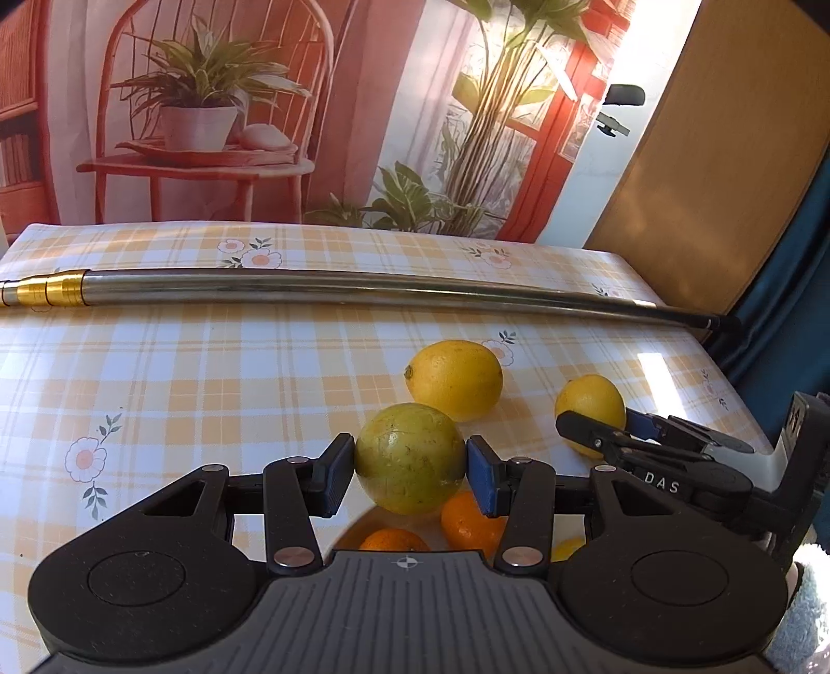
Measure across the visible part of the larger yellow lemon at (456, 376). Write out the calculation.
Physical span ~ 6.1 cm
Endpoints: (415, 356), (499, 398)
Span in the image = sqrt((499 - 415)**2 + (398 - 356)**2) = 94 px
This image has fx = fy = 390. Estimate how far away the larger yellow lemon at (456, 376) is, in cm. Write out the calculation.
Distance = focal length * physical span / span in the image = 390 * 6.1 / 94 = 25.3 cm
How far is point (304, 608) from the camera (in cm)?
4.7
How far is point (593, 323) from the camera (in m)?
0.407
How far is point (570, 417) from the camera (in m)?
0.245
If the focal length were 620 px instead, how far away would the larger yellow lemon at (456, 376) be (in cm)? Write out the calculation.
Distance = focal length * physical span / span in the image = 620 * 6.1 / 94 = 40.2 cm
